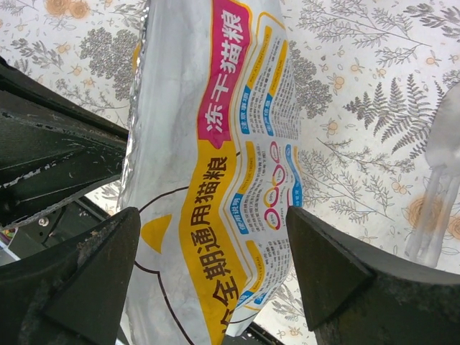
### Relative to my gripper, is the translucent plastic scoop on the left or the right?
right

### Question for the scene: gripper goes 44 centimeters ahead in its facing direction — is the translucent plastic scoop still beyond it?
no

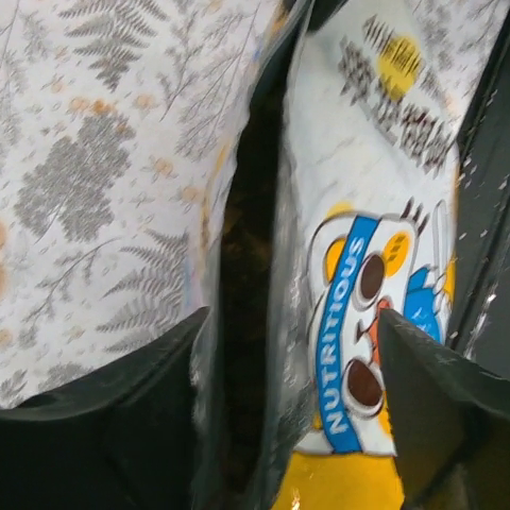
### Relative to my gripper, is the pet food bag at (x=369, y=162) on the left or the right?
right

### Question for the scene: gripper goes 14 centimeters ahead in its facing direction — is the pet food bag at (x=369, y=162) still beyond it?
no

